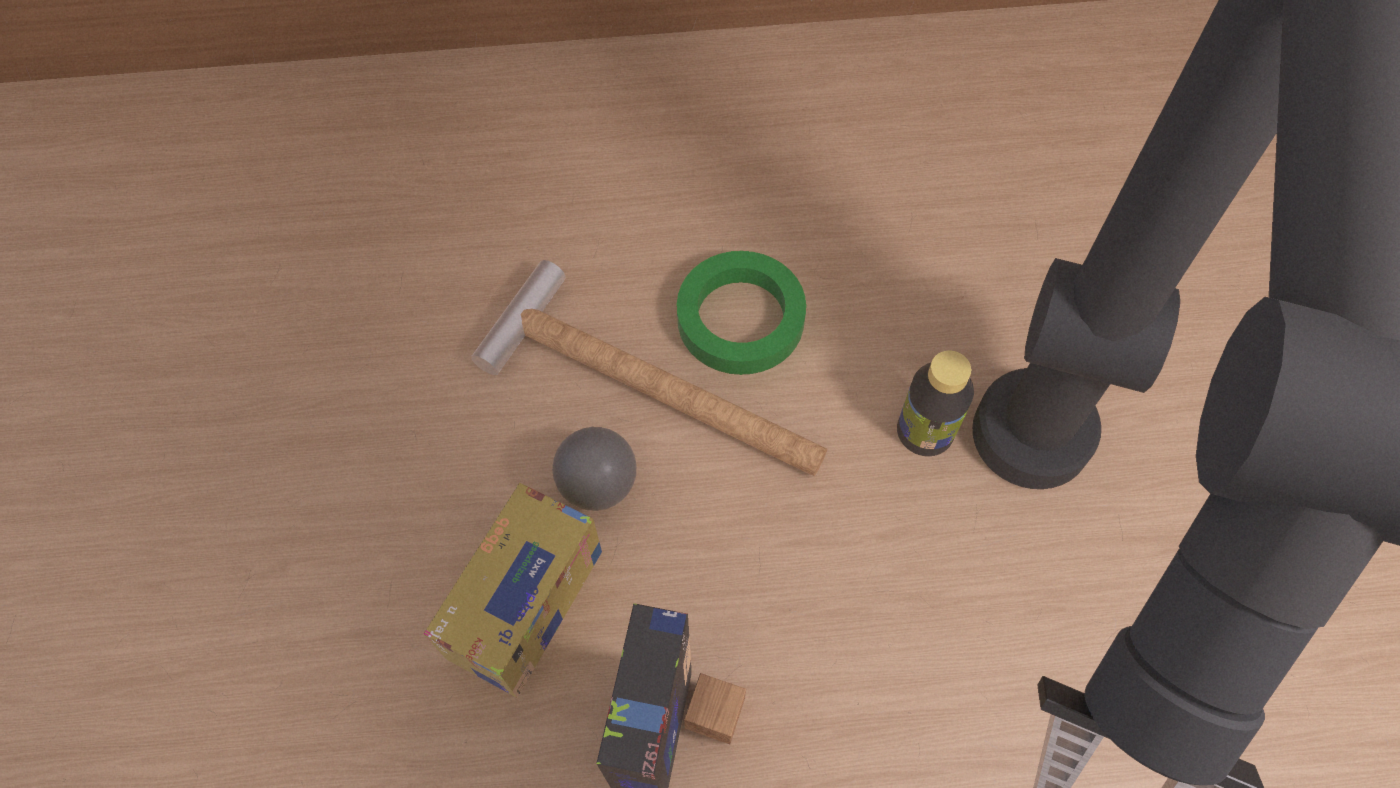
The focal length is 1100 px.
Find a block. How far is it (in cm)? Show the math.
Position in the image: (715, 708)
Opposite edges: (706, 735), (724, 681)
Span in pixels = √((724 - 706)² + (735 - 681)²) = 57 px
Physical span ≈ 3.9 cm
Depth = focal length · physical span / span in pixels = 1100 · 3.9 / 57 = 75.3 cm
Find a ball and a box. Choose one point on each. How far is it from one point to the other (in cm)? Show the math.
Ball: pixel (594, 468), depth ≈ 84.0 cm
Box: pixel (516, 589), depth ≈ 78.5 cm
Offset across the image ≈ 9.7 cm
Depth offset = 84.0 - 78.5 = 5.5 cm
Total distance = √(offset across the image² + depth offset²) = √(9.7² + 5.5²) = 11.2 cm
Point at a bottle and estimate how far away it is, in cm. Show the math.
Position in the image: (936, 404)
Opposite edges: (909, 391), (964, 415)
Span in pixels = √((964 - 909)² + (415 - 391)²) = 60 px
Physical span ≈ 4.5 cm
Depth = focal length · physical span / span in pixels = 1100 · 4.5 / 60 = 82.5 cm
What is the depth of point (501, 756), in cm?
80.6
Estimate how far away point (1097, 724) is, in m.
0.443
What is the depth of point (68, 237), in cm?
102.0
